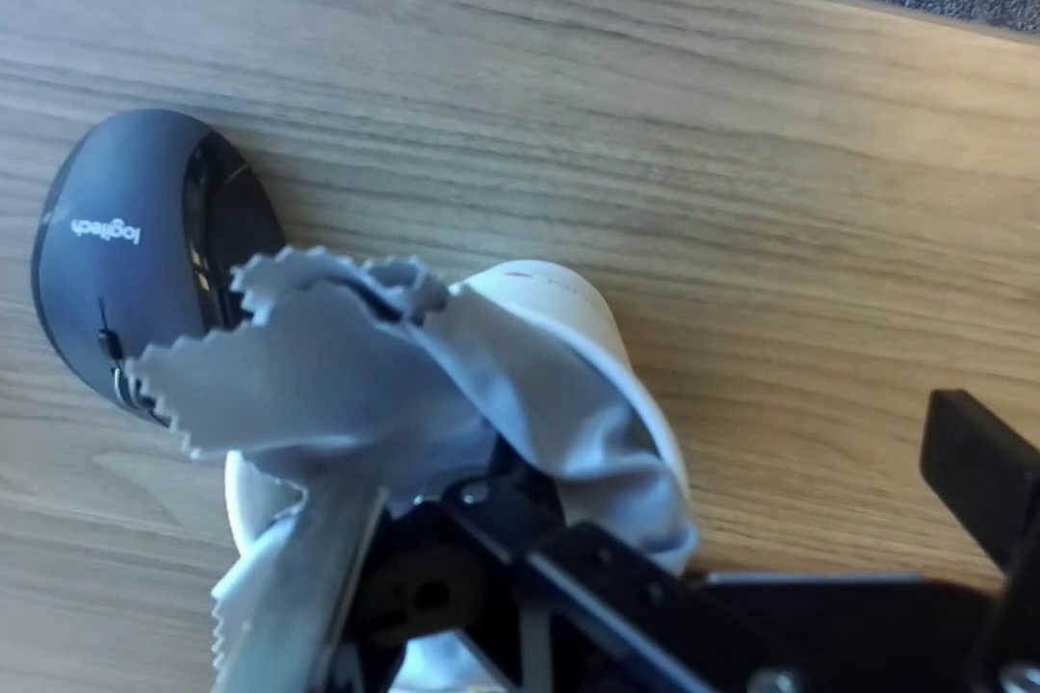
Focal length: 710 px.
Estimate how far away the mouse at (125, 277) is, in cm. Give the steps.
Real size ≈ 8.4 cm
Edge pixels: (63, 361), (228, 140)
Apparent size = √((228 − 63)² + (361 − 140)²) = 276 px
Distance = focal length × real size ÷ apparent size = 710 × 8.4 ÷ 276 = 21.6 cm
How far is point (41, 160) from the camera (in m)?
0.234
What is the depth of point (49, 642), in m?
0.286
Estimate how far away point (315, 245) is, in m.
0.237
